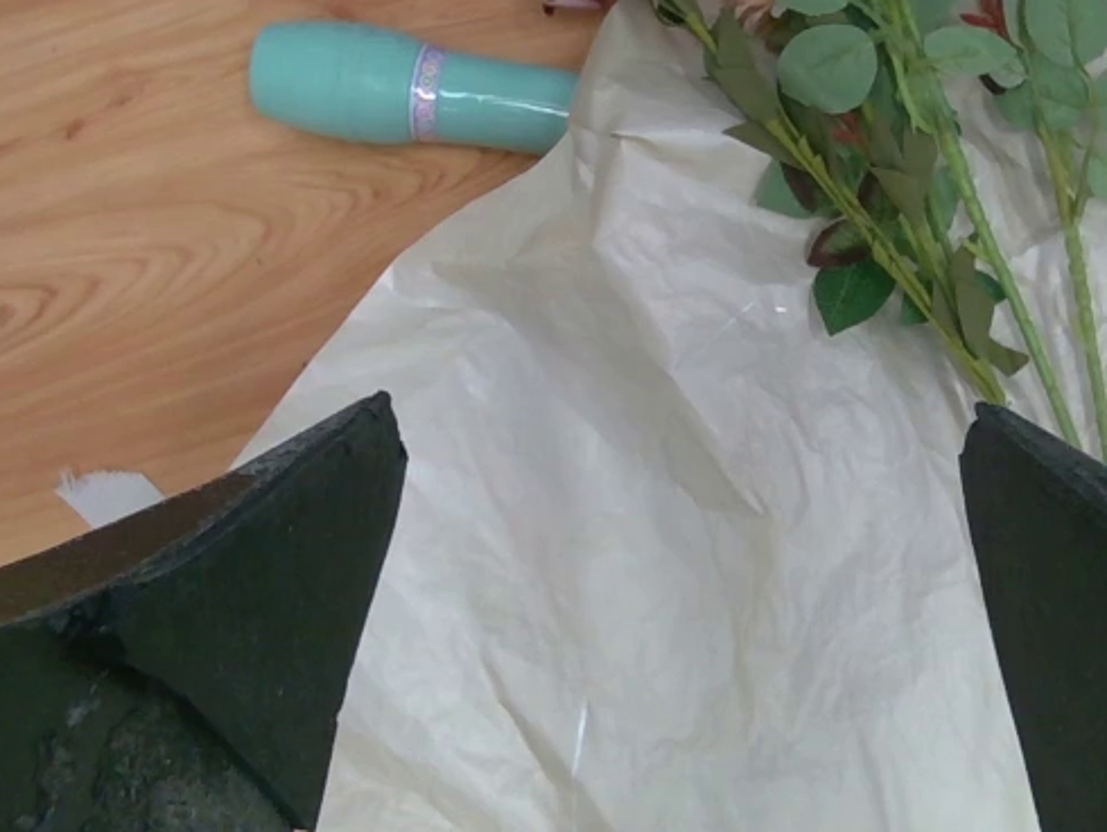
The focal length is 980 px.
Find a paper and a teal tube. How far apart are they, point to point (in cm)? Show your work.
Paper: at (676, 647), depth ≈ 33.9 cm
Teal tube: at (351, 82), depth ≈ 35.6 cm
Difference in the image plane ≈ 23.3 cm
Depth difference = 35.6 - 33.9 = 1.7 cm
Total distance = √(difference in the image plane² + depth difference²) = √(23.3² + 1.7²) = 23.4 cm
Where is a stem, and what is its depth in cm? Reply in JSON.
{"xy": [1049, 139], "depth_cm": 37.2}
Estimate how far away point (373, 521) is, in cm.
13.5
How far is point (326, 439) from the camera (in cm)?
12.1
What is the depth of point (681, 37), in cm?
36.7
